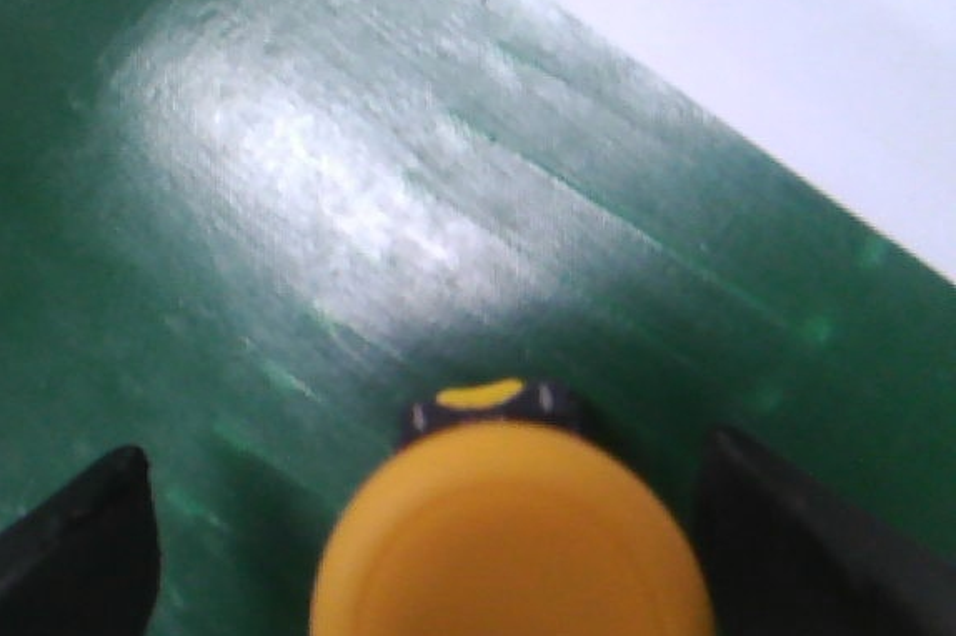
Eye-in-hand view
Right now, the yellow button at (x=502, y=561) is 2.6 cm from the gripper tips.
